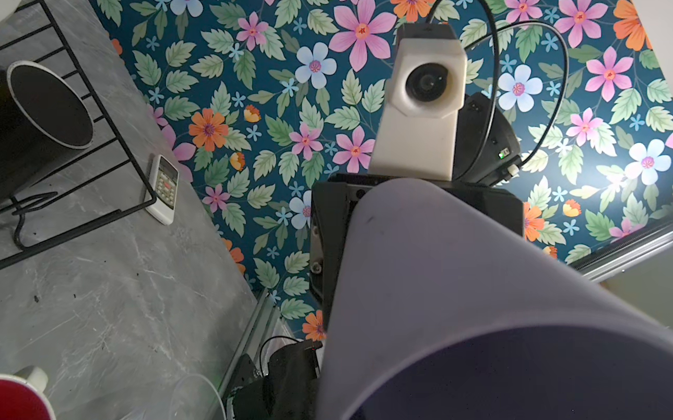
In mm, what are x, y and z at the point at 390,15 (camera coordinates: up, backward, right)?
(375, -691, 108)

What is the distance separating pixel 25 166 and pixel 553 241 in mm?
894

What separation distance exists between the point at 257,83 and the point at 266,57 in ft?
0.179

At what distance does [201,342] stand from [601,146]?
2.746ft

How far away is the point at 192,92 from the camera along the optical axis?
2.394 feet

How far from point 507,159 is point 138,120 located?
0.622m

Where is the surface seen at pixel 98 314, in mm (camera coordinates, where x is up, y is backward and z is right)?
(-108, -390, -266)

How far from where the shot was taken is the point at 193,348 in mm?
515

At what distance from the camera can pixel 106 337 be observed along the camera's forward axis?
0.388 metres

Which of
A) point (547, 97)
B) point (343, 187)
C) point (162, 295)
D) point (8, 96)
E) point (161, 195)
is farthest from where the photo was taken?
point (547, 97)

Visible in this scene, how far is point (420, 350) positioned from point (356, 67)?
72.3 cm

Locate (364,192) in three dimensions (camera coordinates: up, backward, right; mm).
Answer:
(9, -184, 14)

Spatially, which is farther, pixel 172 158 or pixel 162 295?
pixel 172 158

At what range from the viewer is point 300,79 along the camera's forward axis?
2.370 ft

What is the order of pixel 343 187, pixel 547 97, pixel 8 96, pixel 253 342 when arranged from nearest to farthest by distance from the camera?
pixel 343 187 → pixel 8 96 → pixel 253 342 → pixel 547 97

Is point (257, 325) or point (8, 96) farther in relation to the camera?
point (257, 325)

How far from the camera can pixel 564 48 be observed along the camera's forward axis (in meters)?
0.681

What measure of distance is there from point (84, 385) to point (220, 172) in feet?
1.608

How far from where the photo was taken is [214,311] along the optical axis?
1.970 ft

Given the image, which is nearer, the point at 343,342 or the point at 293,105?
the point at 343,342

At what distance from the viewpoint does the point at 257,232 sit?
80.5 cm

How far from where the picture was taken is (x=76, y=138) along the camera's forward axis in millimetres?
291

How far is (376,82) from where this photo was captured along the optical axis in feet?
2.369
